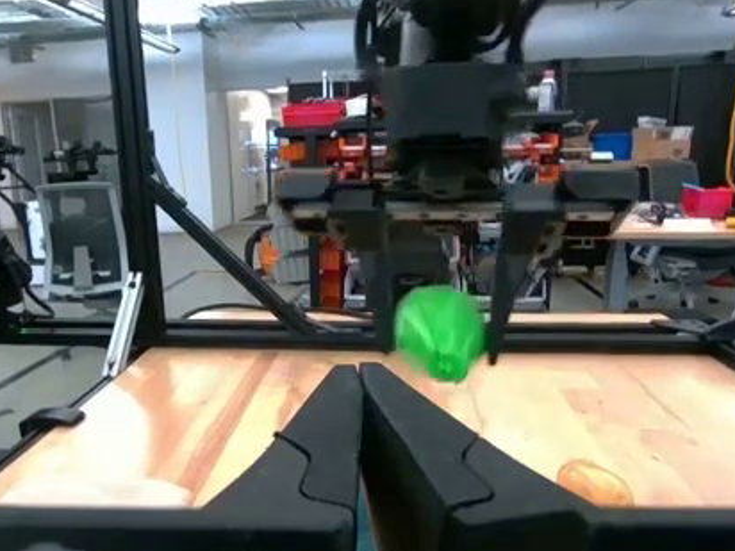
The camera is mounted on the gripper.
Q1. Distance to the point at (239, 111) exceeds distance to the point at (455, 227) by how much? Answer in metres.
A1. Looks like 4.33 metres.

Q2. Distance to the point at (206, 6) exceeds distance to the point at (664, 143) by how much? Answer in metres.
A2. Looks like 0.98 metres.

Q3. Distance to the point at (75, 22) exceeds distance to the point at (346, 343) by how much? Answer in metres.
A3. Looks like 3.55 metres.

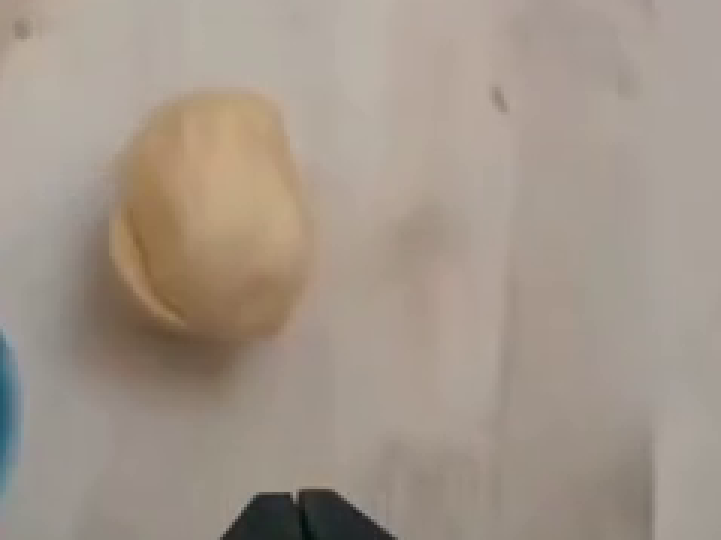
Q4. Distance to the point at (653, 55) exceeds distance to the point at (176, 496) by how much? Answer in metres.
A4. Looks like 0.14 metres.

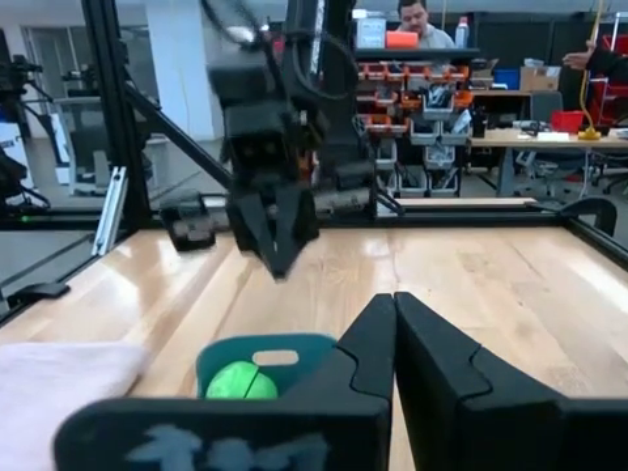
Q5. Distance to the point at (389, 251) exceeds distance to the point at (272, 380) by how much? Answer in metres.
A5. Looks like 0.30 metres.

